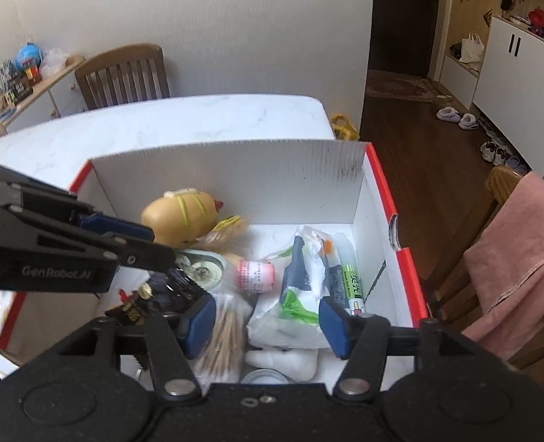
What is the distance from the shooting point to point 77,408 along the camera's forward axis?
4.0cm

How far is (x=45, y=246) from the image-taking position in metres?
0.096

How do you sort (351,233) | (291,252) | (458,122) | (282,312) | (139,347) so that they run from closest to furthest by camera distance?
(139,347) < (282,312) < (291,252) < (351,233) < (458,122)

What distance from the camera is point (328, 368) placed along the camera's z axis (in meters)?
0.222

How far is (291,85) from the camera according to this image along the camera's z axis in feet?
4.034

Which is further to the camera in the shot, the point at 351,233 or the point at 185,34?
the point at 185,34

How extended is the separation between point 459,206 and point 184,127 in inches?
58.19

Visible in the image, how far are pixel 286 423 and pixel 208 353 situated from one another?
16.9cm

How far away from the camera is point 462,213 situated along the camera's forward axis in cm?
135.0

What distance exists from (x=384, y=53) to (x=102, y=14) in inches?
97.21

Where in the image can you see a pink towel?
(529, 248)

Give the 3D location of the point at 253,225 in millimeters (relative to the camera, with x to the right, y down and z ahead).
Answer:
(-20, 6, 332)

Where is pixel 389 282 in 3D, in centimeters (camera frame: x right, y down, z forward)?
(8.2, 4.2, 19.2)

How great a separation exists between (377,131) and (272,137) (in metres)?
1.665

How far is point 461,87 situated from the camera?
2.039 meters

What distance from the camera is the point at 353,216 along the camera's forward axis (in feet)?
1.040

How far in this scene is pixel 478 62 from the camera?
5.952ft

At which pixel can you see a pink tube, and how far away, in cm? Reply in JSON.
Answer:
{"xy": [255, 275], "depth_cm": 22.3}

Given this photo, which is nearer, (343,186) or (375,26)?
(343,186)

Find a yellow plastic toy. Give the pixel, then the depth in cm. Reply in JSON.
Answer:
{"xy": [183, 216], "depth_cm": 23.8}

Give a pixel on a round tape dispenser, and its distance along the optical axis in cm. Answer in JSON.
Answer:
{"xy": [199, 268], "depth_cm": 24.6}
